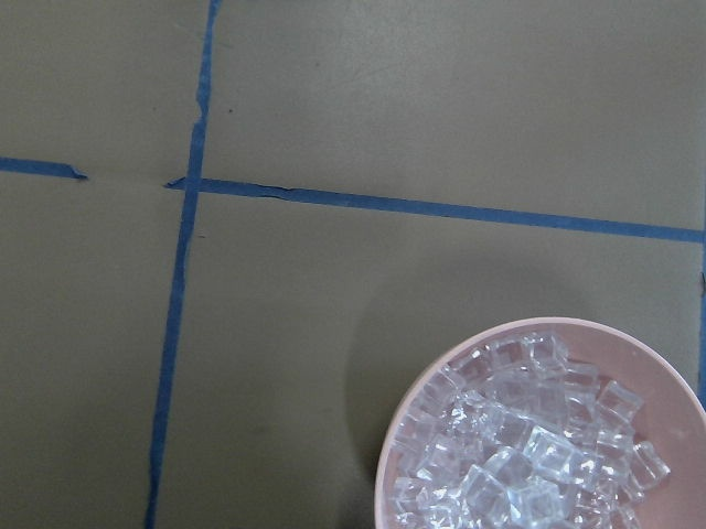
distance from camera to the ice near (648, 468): 13 inches
